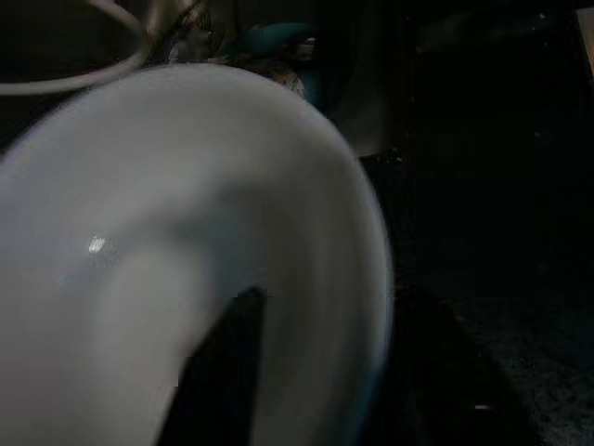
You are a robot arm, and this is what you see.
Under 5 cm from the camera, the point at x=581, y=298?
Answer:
no
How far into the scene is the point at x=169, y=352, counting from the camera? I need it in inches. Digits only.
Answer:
5.3
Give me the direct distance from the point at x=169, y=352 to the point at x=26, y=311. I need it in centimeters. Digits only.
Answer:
5.4
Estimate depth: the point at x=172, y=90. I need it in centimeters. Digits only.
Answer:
14.2
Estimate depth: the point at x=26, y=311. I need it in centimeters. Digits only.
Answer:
13.5
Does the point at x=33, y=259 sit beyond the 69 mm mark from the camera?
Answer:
yes
